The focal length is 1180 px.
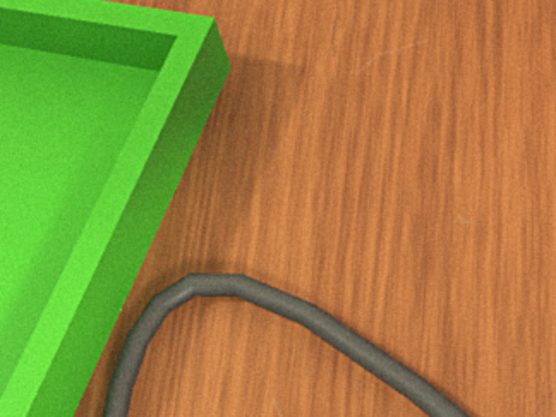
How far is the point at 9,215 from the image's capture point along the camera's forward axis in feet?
1.00

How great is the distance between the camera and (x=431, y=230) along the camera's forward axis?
283mm

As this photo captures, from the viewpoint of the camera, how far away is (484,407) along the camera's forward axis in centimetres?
25.8

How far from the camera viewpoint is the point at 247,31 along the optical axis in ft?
1.07

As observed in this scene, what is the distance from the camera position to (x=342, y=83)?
31.2 cm

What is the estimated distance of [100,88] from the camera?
32.3cm
